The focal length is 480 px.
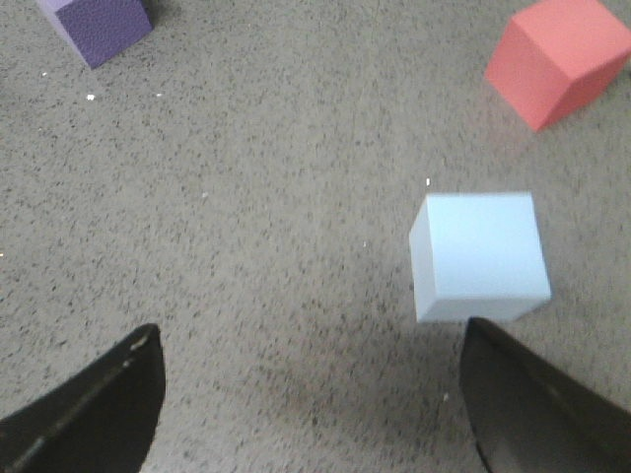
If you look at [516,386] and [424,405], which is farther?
[424,405]

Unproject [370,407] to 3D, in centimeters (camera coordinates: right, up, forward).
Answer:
(3.5, -11.0, 29.4)

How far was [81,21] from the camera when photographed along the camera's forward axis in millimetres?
354

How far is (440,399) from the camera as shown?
0.29 metres

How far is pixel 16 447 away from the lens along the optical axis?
6.7cm

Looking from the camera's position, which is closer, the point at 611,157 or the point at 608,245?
the point at 608,245

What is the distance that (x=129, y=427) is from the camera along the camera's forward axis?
9.6 cm

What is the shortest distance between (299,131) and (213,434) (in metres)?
0.21

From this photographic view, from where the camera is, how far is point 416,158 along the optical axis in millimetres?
358

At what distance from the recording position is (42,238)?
0.34 metres

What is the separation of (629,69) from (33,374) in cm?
48.1

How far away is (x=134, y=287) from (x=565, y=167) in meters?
0.31

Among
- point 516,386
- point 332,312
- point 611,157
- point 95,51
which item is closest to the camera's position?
point 516,386

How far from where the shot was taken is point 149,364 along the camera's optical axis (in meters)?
0.10

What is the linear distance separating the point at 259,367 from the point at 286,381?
1.9cm

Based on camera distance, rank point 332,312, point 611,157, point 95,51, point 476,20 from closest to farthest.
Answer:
1. point 332,312
2. point 611,157
3. point 95,51
4. point 476,20

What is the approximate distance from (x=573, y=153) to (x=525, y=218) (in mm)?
119

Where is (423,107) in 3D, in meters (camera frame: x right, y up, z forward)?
(0.085, 0.090, 0.374)

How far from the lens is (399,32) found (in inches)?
15.87

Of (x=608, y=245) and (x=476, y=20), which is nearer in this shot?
(x=608, y=245)

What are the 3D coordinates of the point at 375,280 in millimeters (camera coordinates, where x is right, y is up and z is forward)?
(42, -37, 324)

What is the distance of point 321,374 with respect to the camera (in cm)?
30.1

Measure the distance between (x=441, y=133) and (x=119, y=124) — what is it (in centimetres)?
24.3
